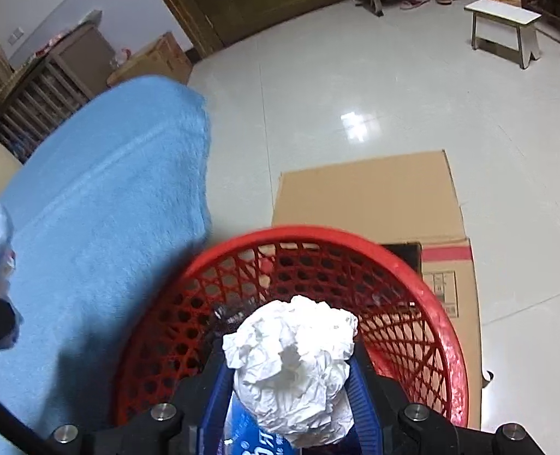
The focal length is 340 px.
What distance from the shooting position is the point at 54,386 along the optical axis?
18.1cm

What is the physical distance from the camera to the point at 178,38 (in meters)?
2.214

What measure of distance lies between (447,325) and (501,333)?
616mm

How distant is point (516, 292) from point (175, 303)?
2.414ft

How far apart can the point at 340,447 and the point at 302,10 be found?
2.696m

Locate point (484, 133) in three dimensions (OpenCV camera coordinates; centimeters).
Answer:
(65.6, -31.8, 91.0)

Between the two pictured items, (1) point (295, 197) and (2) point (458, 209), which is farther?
(1) point (295, 197)

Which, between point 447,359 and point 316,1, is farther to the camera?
point 316,1

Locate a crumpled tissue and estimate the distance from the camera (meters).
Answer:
(294, 369), 0.099 meters

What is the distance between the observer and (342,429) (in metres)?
0.106

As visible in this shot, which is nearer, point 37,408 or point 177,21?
point 37,408

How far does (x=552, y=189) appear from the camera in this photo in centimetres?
70.7

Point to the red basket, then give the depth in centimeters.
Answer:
(439, 328), 15.6 centimeters

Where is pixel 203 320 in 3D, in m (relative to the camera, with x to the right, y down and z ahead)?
(-0.065, 0.077, 0.269)

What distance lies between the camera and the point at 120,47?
7.081ft

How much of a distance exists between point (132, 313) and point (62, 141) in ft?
1.786

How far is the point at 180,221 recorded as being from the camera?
0.820 feet

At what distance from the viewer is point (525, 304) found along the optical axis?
598 millimetres

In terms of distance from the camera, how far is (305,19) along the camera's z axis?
82.26 inches
